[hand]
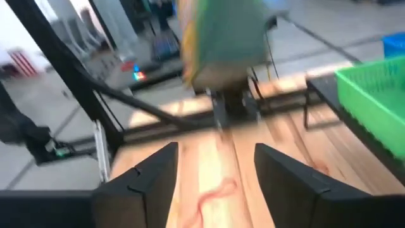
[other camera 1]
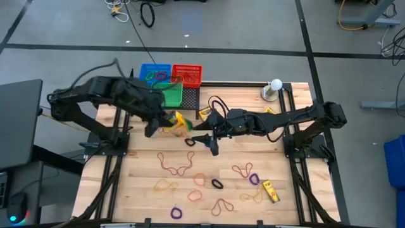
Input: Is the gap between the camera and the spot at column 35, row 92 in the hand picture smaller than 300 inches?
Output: Yes
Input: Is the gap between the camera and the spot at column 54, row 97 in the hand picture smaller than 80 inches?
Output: No
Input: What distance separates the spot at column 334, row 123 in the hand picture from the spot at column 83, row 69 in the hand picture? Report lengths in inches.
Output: About 23.7 inches
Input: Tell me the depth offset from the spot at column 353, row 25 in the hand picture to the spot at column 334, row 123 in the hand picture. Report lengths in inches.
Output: About -94.3 inches
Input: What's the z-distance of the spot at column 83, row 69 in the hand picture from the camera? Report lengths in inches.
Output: About 18.7 inches
